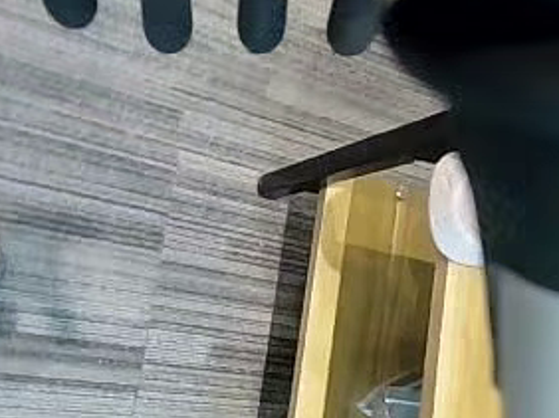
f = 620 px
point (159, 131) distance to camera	67.5 centimeters
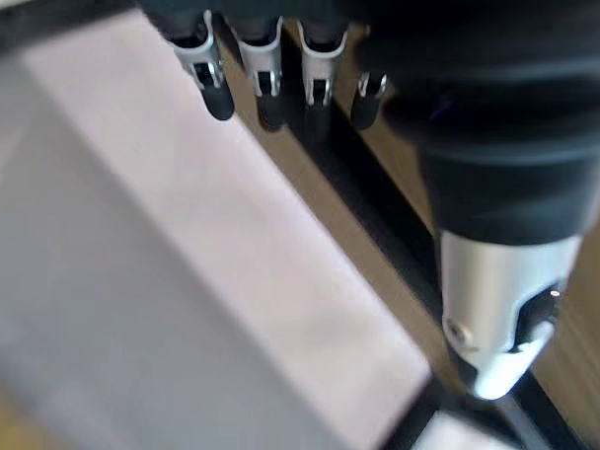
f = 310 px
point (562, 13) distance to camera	4.0 centimeters
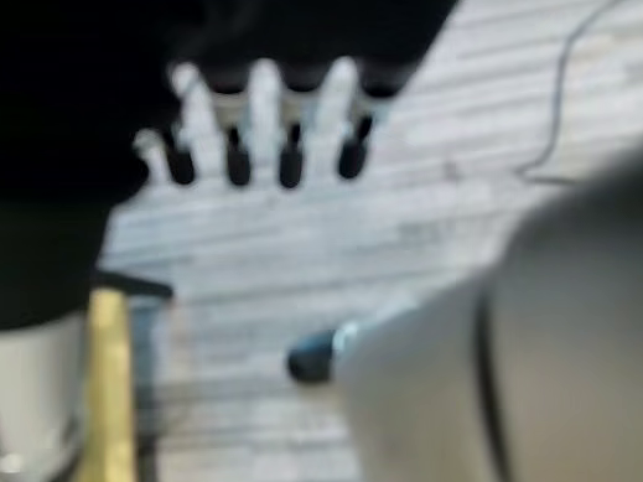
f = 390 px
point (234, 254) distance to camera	62.6 centimeters
